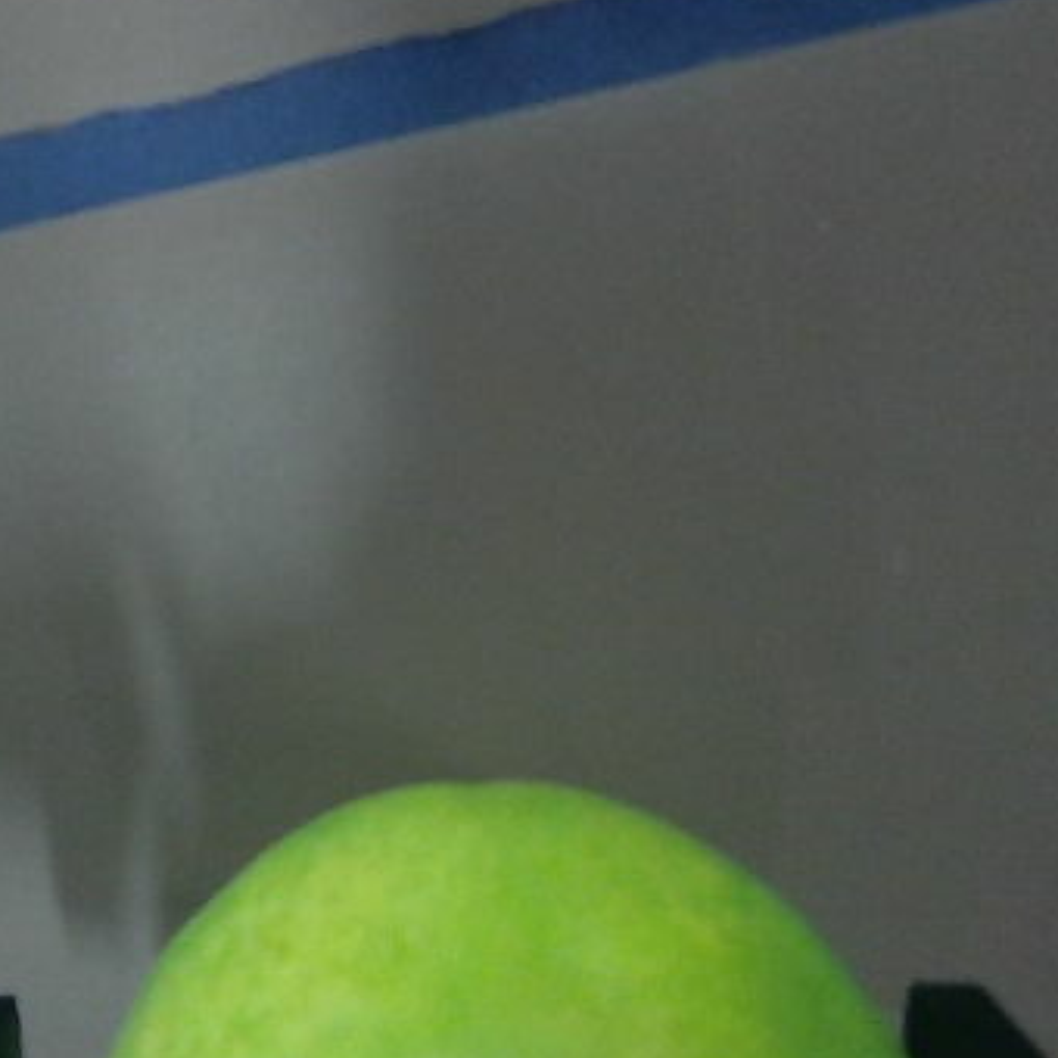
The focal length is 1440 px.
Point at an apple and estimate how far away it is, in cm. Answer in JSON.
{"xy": [480, 1012], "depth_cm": 12.7}
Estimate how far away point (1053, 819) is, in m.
0.156
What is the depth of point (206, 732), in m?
0.163
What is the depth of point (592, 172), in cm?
14.9
